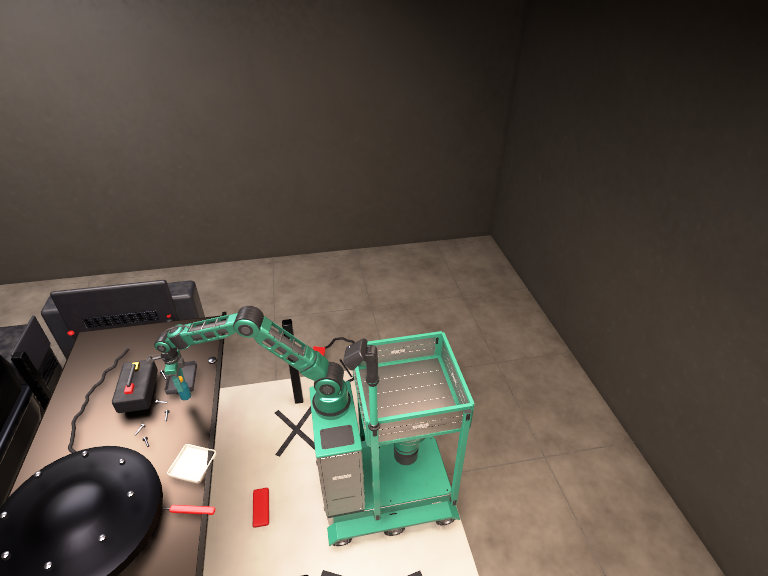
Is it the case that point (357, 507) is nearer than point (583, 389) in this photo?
Yes

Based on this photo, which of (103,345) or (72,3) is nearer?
(103,345)

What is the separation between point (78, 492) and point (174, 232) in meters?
2.858

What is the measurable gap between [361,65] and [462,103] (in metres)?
0.916

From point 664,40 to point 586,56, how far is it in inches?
27.35

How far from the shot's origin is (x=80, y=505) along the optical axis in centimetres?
183.2

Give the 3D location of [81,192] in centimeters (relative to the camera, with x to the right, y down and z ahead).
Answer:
(-245.1, -77.4, 396.9)

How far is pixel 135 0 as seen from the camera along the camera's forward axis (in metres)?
3.269

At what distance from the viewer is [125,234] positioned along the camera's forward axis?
426.0 centimetres

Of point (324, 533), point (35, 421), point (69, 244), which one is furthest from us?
point (69, 244)

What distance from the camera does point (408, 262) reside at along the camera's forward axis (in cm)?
463.0

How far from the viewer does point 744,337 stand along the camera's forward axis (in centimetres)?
220.7

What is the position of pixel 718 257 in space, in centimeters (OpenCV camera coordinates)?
(156.9, -14.3, 229.6)

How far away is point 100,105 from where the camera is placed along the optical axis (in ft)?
11.846

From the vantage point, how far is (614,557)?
2539 millimetres

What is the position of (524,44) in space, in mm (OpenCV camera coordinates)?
(1115, -1932, 3885)

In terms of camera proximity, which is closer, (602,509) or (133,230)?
(602,509)

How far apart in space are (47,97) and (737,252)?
4.380m

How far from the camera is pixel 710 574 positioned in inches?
97.53

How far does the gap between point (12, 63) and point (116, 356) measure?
91.88 inches

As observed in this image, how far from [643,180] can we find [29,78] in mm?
4078

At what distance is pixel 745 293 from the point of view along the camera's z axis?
2176 millimetres

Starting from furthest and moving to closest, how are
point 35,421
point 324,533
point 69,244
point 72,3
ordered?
point 69,244 > point 72,3 > point 35,421 > point 324,533
